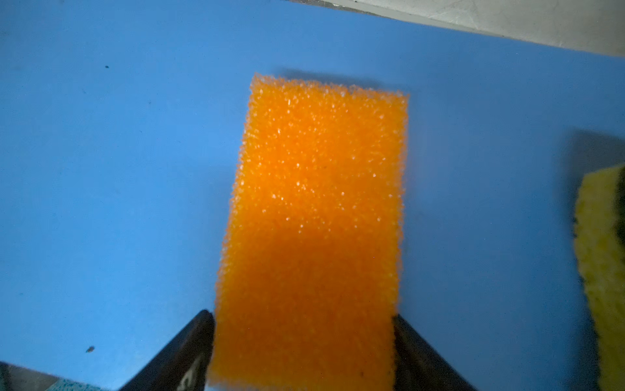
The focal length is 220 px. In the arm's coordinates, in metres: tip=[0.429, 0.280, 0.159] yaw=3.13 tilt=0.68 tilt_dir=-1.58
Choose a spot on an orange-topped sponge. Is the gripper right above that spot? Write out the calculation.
Orange-topped sponge: at (350, 131)
Going straight down, the gripper lands at: (302, 319)
Offset right in the picture ≈ 0.019 m
Offset up in the picture ≈ 0.073 m
Picture right, in the arm's axes = (cos(yaw), sin(yaw)) = (cos(3.13), sin(3.13)) = (-1.000, 0.012)
Picture up, in the arm's axes = (-sin(yaw), cos(yaw)) = (-0.012, -1.000)
Move = offset right × picture right + offset up × picture up = 0.019 × (-1.000, 0.012) + 0.073 × (-0.012, -1.000) = (-0.020, -0.073) m
New position = tip + move = (0.429, 0.280) + (-0.020, -0.073) = (0.409, 0.207) m
Length of the move = √((-0.020)² + (-0.073)²) = 0.076 m
Lined up (within 0.02 m)? 0.076 ≥ 0.02, so no
